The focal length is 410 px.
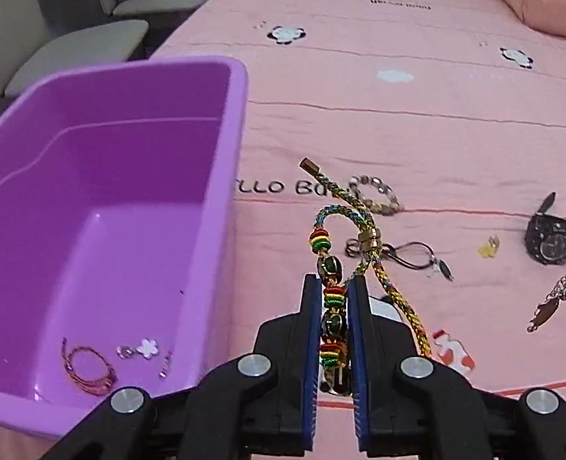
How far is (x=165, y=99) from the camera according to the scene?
1.317 ft

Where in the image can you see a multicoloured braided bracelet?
(335,232)

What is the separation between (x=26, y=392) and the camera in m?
0.313

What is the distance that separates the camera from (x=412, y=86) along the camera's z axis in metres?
0.705

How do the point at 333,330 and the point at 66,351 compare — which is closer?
the point at 333,330

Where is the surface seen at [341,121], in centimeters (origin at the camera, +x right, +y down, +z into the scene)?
(9.1, -17.0, 61.9)

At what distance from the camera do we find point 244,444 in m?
0.070

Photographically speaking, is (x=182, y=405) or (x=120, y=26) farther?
(x=120, y=26)

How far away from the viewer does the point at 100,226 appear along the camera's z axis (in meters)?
0.474

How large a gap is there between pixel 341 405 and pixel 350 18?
0.977 m

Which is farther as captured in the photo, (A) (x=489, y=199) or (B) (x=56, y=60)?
(B) (x=56, y=60)

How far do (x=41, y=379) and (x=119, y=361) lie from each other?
89 mm

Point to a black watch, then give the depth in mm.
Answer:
(552, 240), 401 mm

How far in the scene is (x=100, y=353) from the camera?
357 mm

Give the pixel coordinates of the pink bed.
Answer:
(534,113)

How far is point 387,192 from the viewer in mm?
504

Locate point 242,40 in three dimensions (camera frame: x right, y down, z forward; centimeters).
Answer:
(-10.1, -43.0, 85.9)

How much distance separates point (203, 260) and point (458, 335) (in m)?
0.272

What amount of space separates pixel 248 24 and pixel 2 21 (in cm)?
73.1

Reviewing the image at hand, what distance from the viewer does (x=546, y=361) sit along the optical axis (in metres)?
0.323
